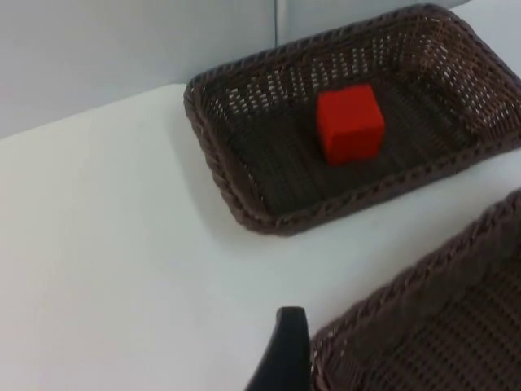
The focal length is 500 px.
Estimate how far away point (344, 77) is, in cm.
53.0
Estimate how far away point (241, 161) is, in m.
0.493
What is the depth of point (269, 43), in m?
0.580
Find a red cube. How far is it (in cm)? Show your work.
Position in the image: (350, 120)
Opposite edges: (342, 88), (359, 159)
Span in pixels = √((359 − 342)² + (159 − 88)²) = 73 px
Actual span ≈ 6.8 cm
Depth = focal length × actual span / span in pixels = 500 × 6.8 / 73 = 46.6 cm
